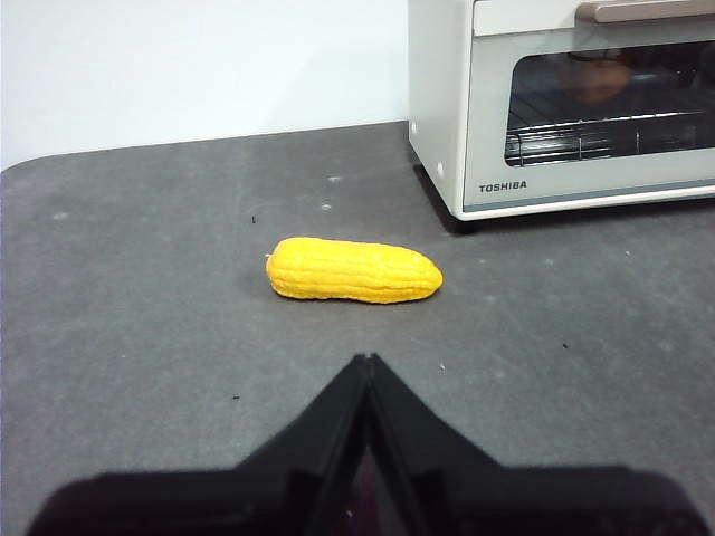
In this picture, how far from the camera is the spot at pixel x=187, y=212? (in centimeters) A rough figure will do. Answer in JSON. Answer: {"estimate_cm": 54}
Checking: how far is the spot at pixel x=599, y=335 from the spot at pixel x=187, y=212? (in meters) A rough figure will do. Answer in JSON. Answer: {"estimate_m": 0.41}
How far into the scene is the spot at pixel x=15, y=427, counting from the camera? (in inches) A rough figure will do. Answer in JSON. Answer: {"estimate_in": 12}
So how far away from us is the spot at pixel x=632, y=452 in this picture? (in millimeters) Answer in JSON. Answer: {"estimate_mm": 271}
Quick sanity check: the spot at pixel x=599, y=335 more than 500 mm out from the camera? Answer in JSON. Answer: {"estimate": false}
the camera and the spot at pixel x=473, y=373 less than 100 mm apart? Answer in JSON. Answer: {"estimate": false}
